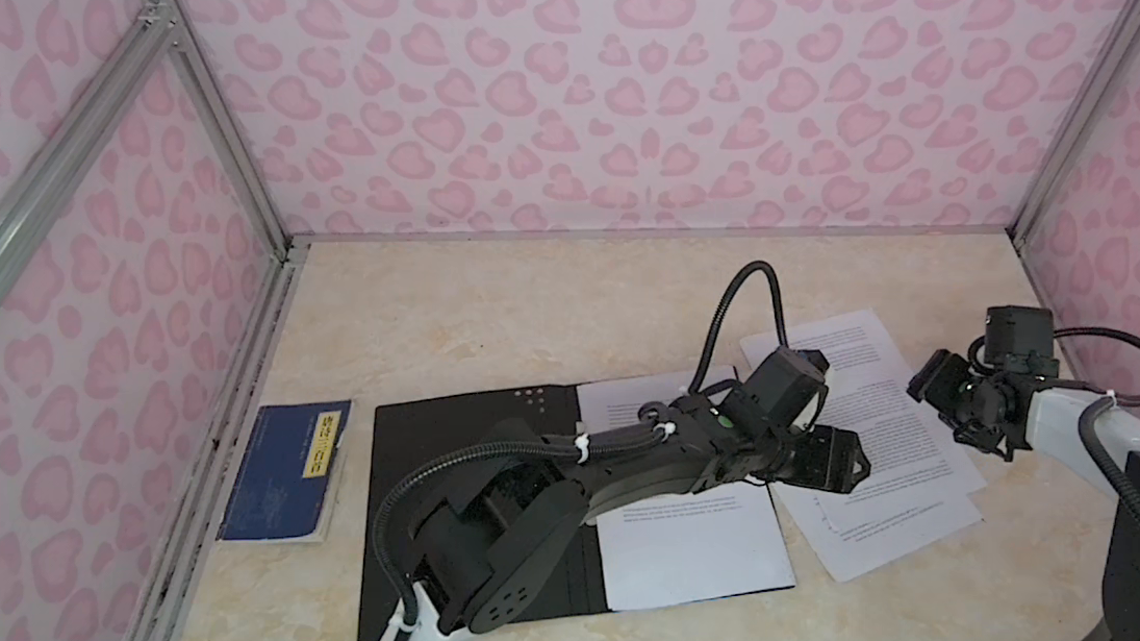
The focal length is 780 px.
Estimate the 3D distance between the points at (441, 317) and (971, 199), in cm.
83.9
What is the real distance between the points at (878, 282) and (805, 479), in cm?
47.2
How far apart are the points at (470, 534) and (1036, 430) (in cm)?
49.0
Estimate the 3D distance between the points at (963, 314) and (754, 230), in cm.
33.6
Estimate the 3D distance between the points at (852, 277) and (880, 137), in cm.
21.4
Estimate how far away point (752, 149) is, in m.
1.15
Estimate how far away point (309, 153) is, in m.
1.15
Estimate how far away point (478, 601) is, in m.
0.53
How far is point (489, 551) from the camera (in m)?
0.54
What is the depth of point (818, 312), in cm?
113.4
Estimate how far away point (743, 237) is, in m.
1.24
